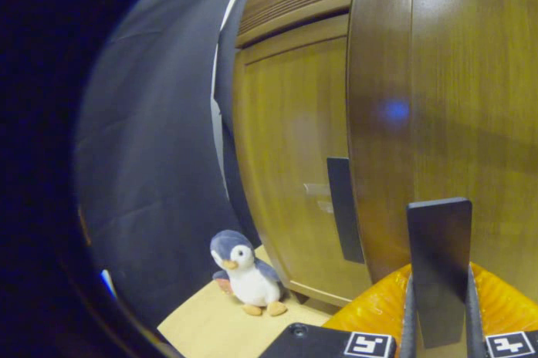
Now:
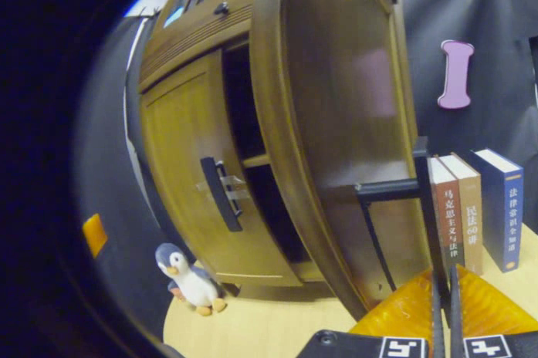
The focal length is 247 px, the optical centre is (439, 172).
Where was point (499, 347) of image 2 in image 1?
on the gripper
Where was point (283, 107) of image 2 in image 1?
moved
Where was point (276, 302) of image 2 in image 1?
hidden
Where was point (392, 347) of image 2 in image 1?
on the gripper
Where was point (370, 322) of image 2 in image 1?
on the gripper
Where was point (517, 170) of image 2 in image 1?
out of view
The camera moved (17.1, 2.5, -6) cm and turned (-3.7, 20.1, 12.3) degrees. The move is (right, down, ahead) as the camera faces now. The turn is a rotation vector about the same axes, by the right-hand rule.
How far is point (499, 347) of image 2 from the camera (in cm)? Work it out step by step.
In image 1: it moves with the camera, so can't triangulate
Depth by eye ~ 5.8 cm
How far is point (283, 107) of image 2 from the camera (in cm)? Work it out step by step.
In image 1: it moved, so can't triangulate
Depth by eye ~ 8.0 cm
